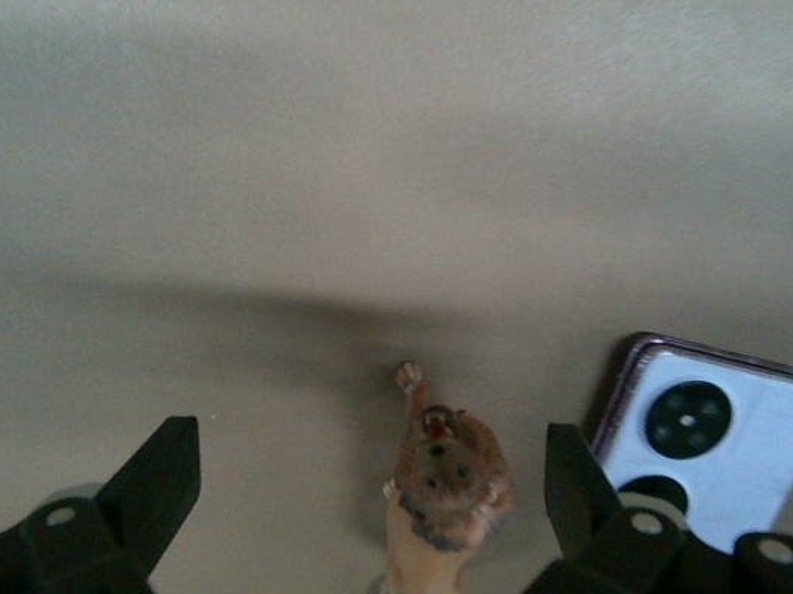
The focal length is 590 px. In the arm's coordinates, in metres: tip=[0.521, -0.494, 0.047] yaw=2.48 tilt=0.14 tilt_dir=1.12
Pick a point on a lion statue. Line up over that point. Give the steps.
Lion statue: pixel (440, 494)
Where the gripper would land: (378, 374)
Gap right in the picture ≈ 0.017 m
Gap up in the picture ≈ -0.003 m
Picture right, in the arm's axes = (cos(yaw), sin(yaw)) = (cos(2.48), sin(2.48)) = (-0.789, 0.614)
Picture up, in the arm's axes = (-sin(yaw), cos(yaw)) = (-0.614, -0.789)
Move = gap right × picture right + gap up × picture up = 0.017 × (-0.789, 0.614) + (-0.003) × (-0.614, -0.789) = (-0.012, 0.013) m
Goal = tip + move = (0.521, -0.494) + (-0.012, 0.013) = (0.509, -0.481) m
Length of the move = √((-0.012)² + 0.013²) = 0.018 m
Lined up before the move (within 0.02 m)? 0.018 < 0.02, so yes
